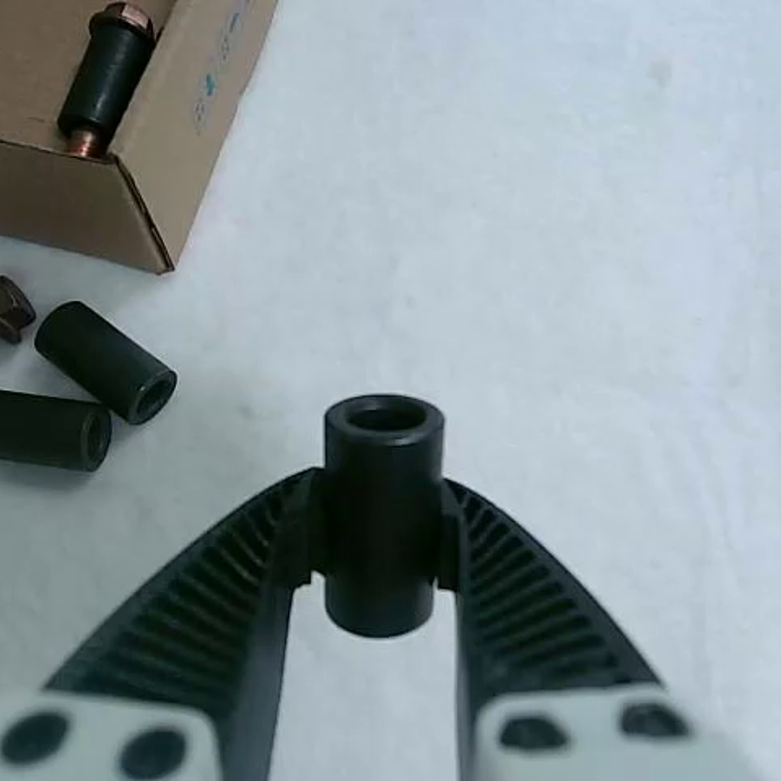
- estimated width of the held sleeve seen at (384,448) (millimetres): 20
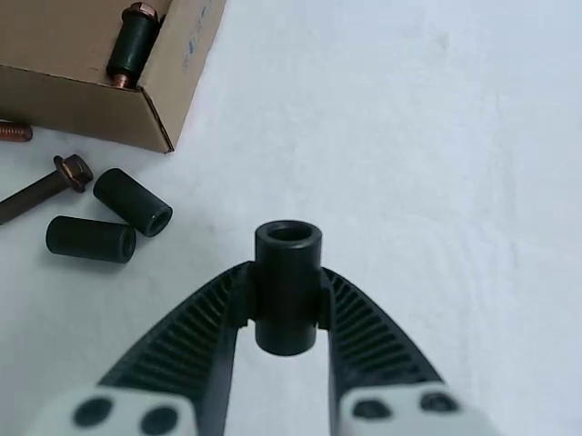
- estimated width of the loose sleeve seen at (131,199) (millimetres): 17
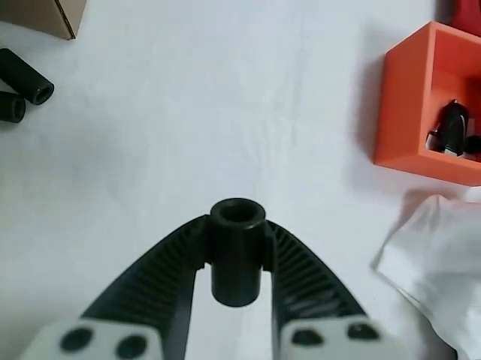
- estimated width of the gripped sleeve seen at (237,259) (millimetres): 22
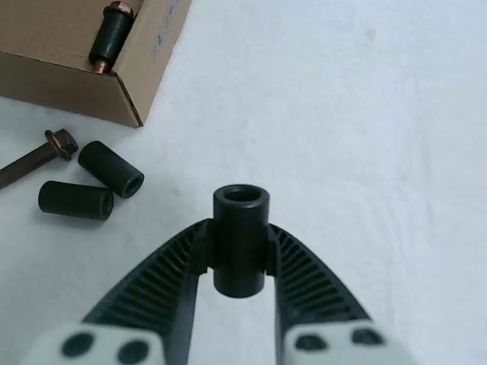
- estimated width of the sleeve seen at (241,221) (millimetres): 24
